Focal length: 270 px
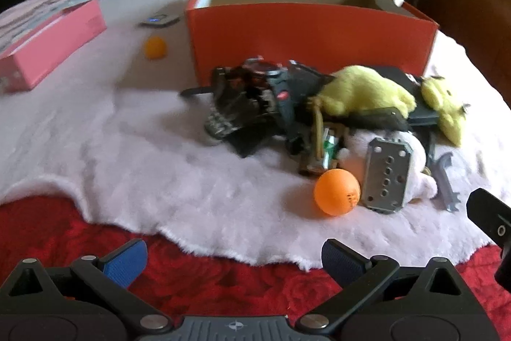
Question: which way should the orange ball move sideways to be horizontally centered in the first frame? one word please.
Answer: left

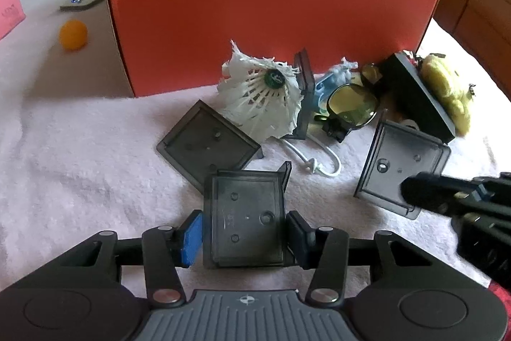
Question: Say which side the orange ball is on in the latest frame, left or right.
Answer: left

